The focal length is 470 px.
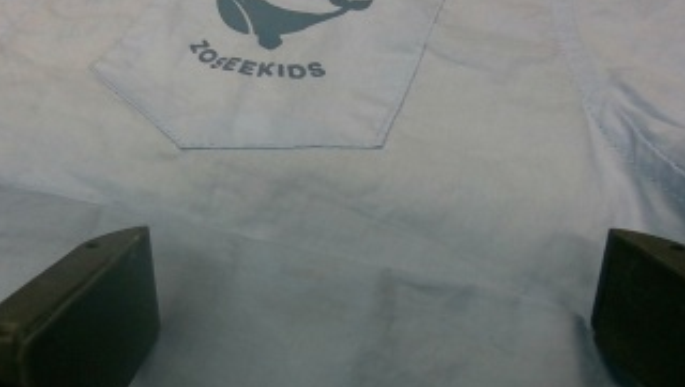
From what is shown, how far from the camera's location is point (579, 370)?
0.091 metres

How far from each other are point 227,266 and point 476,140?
0.068 metres

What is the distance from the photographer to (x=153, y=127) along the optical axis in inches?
4.71

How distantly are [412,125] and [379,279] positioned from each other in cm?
4.3

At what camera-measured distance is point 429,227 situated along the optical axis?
0.106 meters

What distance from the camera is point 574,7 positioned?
0.473 feet

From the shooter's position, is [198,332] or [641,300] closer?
[641,300]

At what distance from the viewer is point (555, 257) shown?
0.103 meters

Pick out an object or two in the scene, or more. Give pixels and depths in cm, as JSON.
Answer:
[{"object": "chest pocket", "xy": [281, 60], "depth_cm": 13.2}]

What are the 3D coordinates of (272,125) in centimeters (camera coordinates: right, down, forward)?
(-1.8, -1.8, 12.0)

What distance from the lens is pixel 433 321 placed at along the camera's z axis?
0.313 feet

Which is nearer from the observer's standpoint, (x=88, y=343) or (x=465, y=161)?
(x=88, y=343)

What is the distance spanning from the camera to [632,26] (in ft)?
0.455

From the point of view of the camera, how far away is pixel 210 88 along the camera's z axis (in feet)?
0.416

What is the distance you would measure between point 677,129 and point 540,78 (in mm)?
35

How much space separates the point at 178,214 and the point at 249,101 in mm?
37

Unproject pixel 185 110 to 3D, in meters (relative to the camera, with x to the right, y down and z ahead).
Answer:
(-0.042, -0.022, 0.123)
